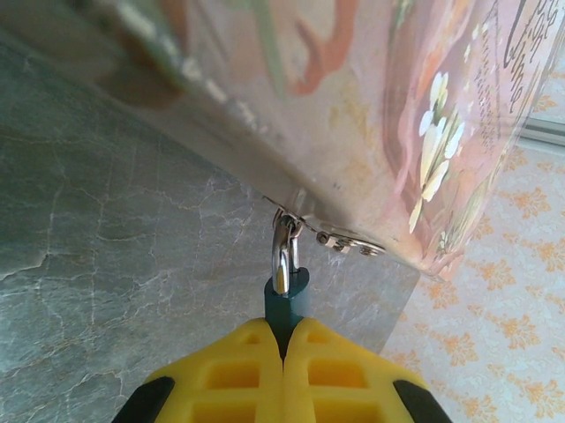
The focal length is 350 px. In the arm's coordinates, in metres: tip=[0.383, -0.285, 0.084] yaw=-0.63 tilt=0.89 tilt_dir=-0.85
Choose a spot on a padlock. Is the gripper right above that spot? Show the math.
Padlock: pixel (285, 298)
Going straight down, the gripper lands at: (141, 239)
Offset right in the image ≈ 0.006 m
Offset up in the image ≈ 0.011 m (measured in the arm's xy plane; from this camera angle, the point appears below the landing spot)
Image right, in the arm's axes = (cos(yaw), sin(yaw)) = (cos(-0.63), sin(-0.63)) = (0.808, -0.589)
Image up, in the arm's axes = (-sin(yaw), cos(yaw)) = (0.589, 0.808)
Move = offset right × image right + offset up × image up = 0.006 × (0.808, -0.589) + 0.011 × (0.589, 0.808) = (0.011, 0.005) m
New position = tip + move = (0.383, -0.285) + (0.011, 0.005) = (0.394, -0.280) m
Distance to move = √(0.011² + 0.005²) = 0.012 m
Lined up (within 0.02 m)? 0.012 < 0.02, so yes
